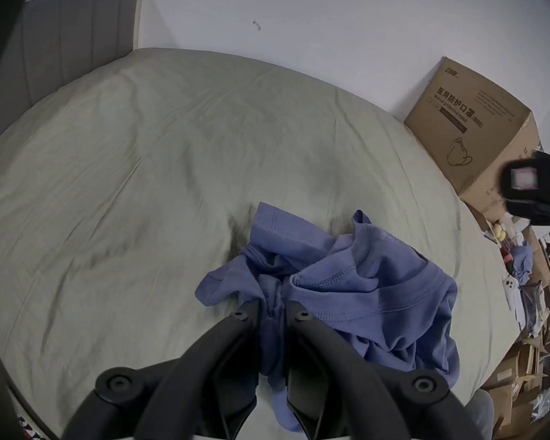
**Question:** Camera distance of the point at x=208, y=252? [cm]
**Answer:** 18.7 centimetres

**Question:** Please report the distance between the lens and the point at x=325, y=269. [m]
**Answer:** 0.150 metres

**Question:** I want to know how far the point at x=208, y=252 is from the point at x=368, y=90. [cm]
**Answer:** 108.9 centimetres

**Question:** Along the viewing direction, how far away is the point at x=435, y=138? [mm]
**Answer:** 710 millimetres

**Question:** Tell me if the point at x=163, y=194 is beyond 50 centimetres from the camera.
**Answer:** No

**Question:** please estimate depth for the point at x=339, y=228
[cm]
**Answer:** 25.7 centimetres

